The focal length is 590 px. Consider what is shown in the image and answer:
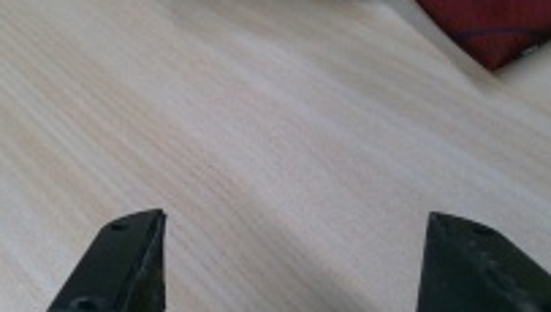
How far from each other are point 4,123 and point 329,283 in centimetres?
11.0

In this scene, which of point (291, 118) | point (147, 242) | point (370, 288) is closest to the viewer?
point (147, 242)

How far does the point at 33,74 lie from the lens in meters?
0.183

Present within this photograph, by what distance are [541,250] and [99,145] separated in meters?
0.119

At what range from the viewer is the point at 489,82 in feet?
0.527

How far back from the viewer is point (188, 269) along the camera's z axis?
149 millimetres

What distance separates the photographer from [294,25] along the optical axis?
6.95 inches

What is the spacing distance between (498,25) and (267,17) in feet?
0.208

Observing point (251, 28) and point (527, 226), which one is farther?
point (251, 28)

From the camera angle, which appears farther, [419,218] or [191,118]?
[191,118]

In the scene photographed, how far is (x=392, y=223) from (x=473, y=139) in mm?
30

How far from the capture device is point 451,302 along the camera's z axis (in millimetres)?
88

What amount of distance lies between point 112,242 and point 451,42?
0.116m

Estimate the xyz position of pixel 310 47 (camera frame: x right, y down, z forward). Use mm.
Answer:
(10, -31, 173)

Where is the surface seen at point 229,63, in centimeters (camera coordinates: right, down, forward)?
(-1.4, -2.6, 17.4)

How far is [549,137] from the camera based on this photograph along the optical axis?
0.499 ft

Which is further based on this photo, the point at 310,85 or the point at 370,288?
the point at 310,85

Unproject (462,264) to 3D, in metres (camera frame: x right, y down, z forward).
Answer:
(0.027, 0.016, 0.085)

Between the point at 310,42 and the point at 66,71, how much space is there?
0.247ft

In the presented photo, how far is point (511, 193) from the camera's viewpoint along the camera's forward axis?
147 millimetres

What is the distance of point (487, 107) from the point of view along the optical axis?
15.8cm

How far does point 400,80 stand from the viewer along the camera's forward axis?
164mm

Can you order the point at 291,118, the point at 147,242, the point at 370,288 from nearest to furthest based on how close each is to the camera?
the point at 147,242 < the point at 370,288 < the point at 291,118
